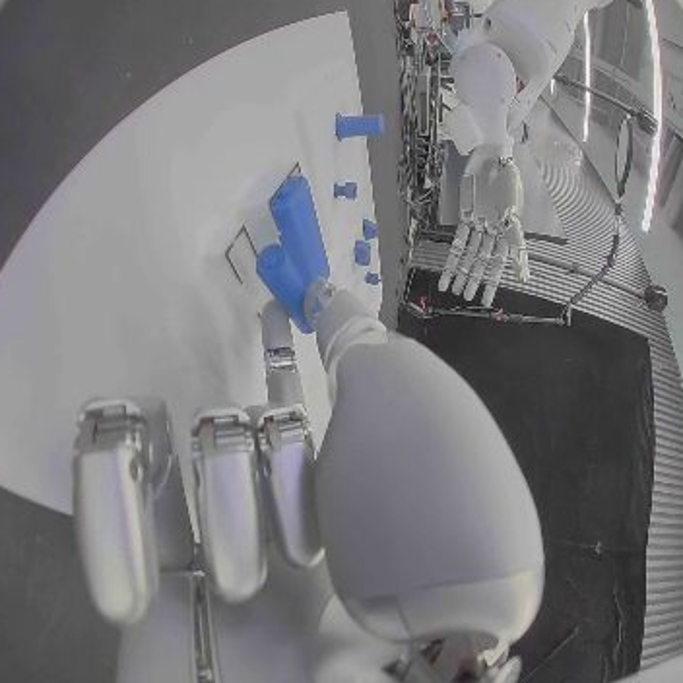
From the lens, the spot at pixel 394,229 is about 59 cm away.
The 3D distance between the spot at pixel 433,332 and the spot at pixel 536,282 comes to 50 cm.
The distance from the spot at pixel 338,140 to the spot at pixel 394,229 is 38 cm.
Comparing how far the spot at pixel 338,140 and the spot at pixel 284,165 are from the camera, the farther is the spot at pixel 338,140.
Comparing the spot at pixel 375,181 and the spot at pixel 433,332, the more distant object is the spot at pixel 433,332.
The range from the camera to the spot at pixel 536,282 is 92 cm.
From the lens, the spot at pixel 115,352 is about 8 cm away.
